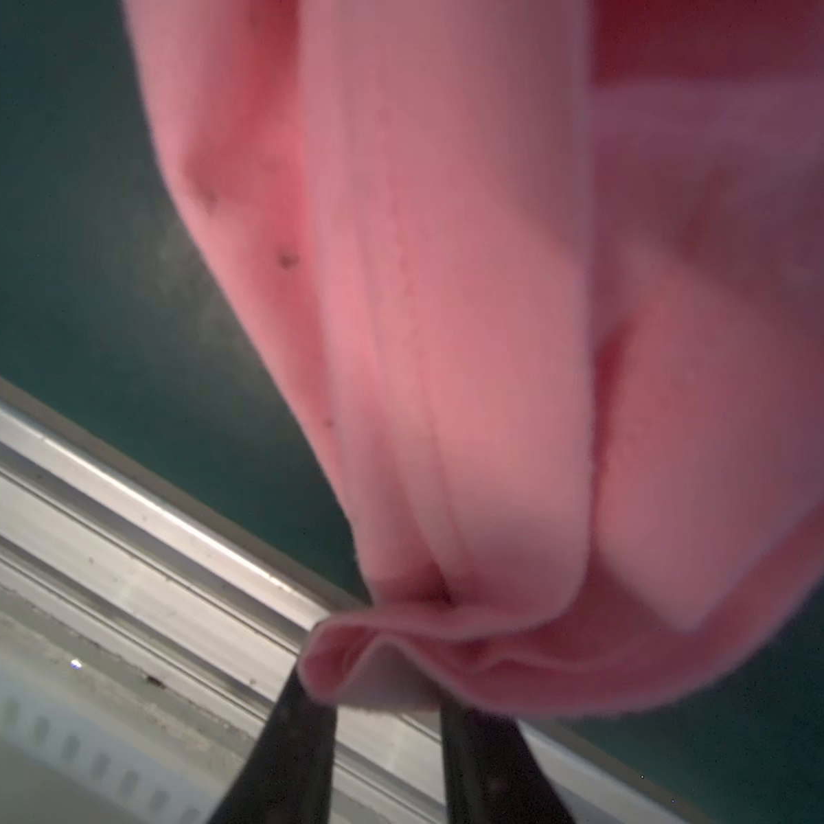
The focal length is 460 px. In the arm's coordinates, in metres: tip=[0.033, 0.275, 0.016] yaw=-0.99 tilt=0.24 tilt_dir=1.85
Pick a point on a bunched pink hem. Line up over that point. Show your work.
Bunched pink hem: at (464, 643)
Where the gripper would land: (378, 624)
Gap right in the picture ≈ 0.018 m
Gap up in the picture ≈ 0.015 m (measured parallel to the ground, though from here the point appears below the landing spot)
Picture right, in the arm's axes = (cos(yaw), sin(yaw)) = (cos(-0.99), sin(-0.99)) = (0.549, -0.836)
Picture up, in the arm's axes = (-sin(yaw), cos(yaw)) = (0.836, 0.549)
Move = gap right × picture right + gap up × picture up = 0.018 × (0.549, -0.836) + 0.015 × (0.836, 0.549) = (0.022, -0.007) m
New position = tip + move = (0.033, 0.275) + (0.022, -0.007) = (0.055, 0.268) m
Length of the move = √(0.022² + (-0.007)²) = 0.023 m
Already lined up (within 0.02 m)? 0.023 ≥ 0.02, so no
